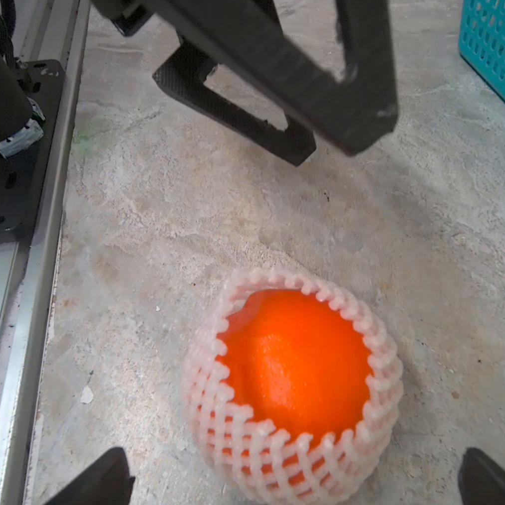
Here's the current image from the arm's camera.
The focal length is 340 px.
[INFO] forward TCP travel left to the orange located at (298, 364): 29 mm.
